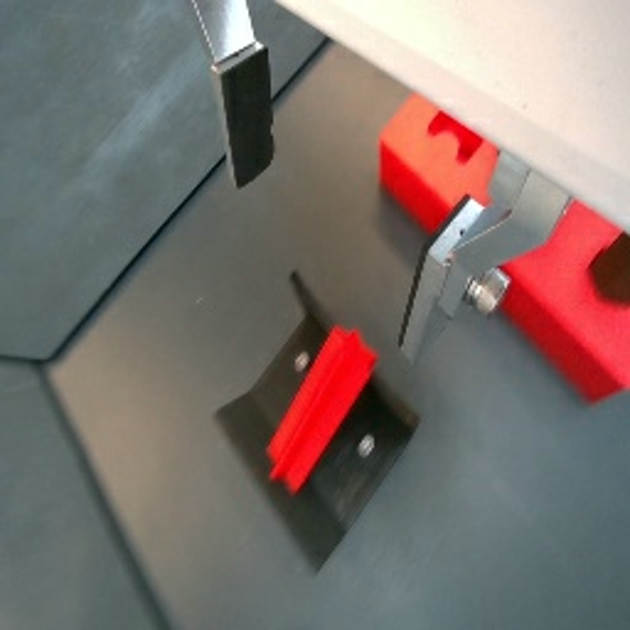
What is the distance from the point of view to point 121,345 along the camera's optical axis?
0.38 meters

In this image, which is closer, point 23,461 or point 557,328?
point 557,328

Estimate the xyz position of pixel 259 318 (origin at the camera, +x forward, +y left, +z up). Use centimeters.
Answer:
(36.2, 4.6, -0.3)

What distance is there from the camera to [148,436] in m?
0.35

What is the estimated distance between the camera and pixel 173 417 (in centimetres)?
35.4

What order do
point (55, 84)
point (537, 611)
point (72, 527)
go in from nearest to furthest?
point (537, 611) < point (72, 527) < point (55, 84)

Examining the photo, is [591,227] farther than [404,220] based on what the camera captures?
No

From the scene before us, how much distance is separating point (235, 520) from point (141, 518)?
0.09 metres

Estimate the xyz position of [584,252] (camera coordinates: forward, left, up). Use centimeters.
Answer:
(27.5, -20.0, 3.4)

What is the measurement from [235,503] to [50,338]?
23.1cm

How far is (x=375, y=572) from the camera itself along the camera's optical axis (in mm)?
293

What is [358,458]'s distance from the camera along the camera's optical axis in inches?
12.18

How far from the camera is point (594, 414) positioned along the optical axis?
0.29 metres

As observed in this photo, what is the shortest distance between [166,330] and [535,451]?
1.091ft

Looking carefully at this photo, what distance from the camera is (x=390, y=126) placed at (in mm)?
331

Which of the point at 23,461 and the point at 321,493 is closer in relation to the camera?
the point at 321,493

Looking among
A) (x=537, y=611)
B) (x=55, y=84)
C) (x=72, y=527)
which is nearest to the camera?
(x=537, y=611)

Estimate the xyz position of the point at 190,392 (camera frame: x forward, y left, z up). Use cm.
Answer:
(35.7, 10.9, -5.4)

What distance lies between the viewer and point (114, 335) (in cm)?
38.7

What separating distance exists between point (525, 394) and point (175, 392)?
30.3cm

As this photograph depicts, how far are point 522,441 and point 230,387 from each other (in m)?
0.25

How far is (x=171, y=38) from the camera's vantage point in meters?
0.37

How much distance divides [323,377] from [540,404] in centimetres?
17.8
